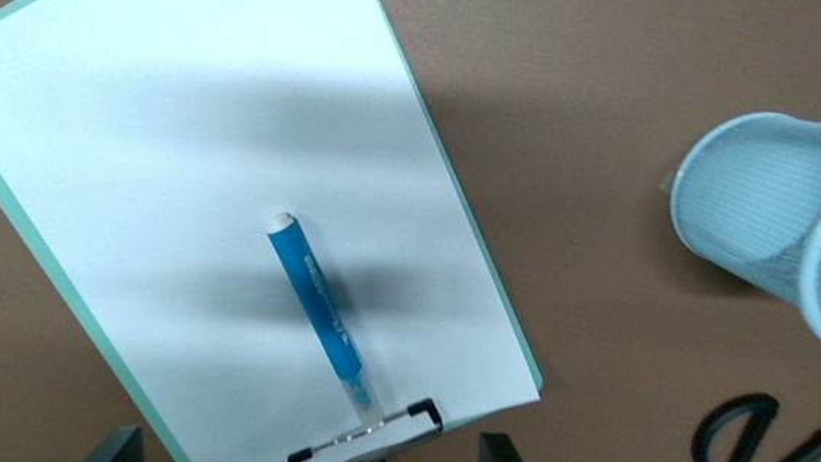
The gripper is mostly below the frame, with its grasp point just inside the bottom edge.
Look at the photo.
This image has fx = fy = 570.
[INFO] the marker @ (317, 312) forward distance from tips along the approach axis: 142 mm
